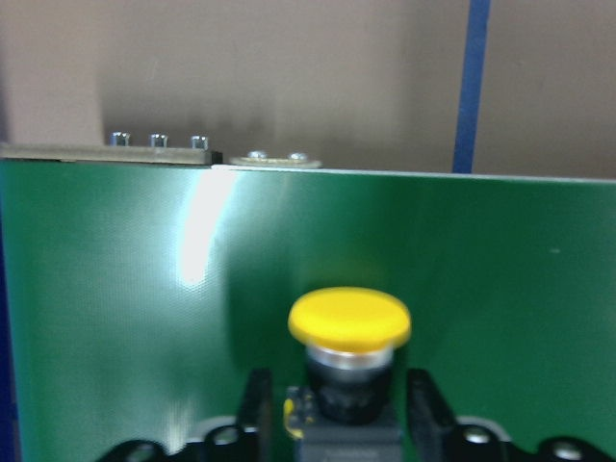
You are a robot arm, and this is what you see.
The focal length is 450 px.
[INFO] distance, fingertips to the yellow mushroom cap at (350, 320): 0.03 meters
